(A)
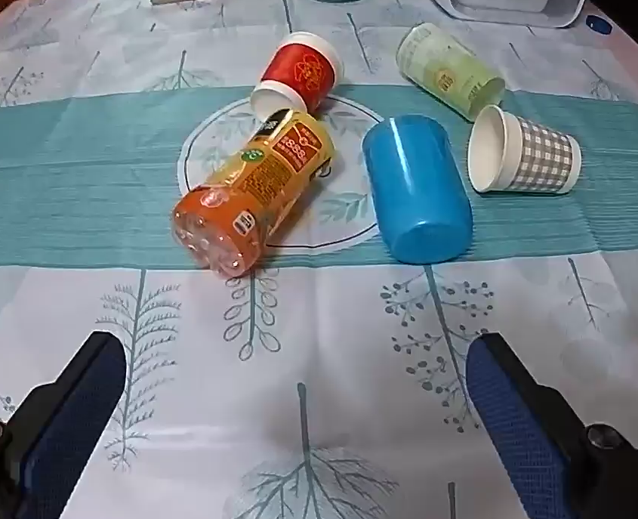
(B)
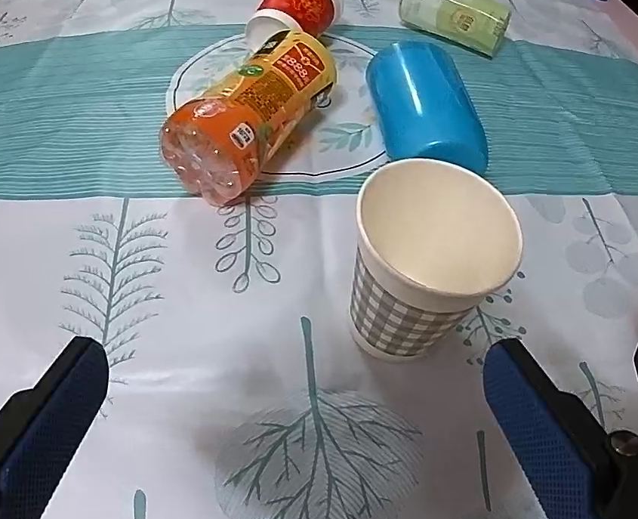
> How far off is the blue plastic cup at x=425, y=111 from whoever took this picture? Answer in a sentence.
The camera depth at the blue plastic cup at x=425, y=111 is 27.4 centimetres.
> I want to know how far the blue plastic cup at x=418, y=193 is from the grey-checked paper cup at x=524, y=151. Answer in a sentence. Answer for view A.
distance from the blue plastic cup at x=418, y=193 to the grey-checked paper cup at x=524, y=151 is roughly 10.5 centimetres
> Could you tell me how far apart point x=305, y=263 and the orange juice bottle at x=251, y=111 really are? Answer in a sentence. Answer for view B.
The actual distance between point x=305, y=263 and the orange juice bottle at x=251, y=111 is close to 9.3 centimetres.
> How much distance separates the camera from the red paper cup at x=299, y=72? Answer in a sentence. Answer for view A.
The red paper cup at x=299, y=72 has a depth from the camera of 38.0 centimetres.
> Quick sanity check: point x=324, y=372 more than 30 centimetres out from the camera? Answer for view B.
Nope
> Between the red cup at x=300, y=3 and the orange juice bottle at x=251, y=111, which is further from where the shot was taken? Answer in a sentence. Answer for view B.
Between the orange juice bottle at x=251, y=111 and the red cup at x=300, y=3, the one lying at greater depth is the red cup.
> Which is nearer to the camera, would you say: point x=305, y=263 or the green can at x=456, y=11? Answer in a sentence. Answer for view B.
Of the green can at x=456, y=11 and point x=305, y=263, the one nearer the lens is point x=305, y=263.
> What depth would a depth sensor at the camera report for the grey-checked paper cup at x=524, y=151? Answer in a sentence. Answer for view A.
The grey-checked paper cup at x=524, y=151 appears at a camera distance of 33.2 centimetres.
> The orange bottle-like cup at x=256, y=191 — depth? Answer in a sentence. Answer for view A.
The orange bottle-like cup at x=256, y=191 sits 29.7 centimetres from the camera.
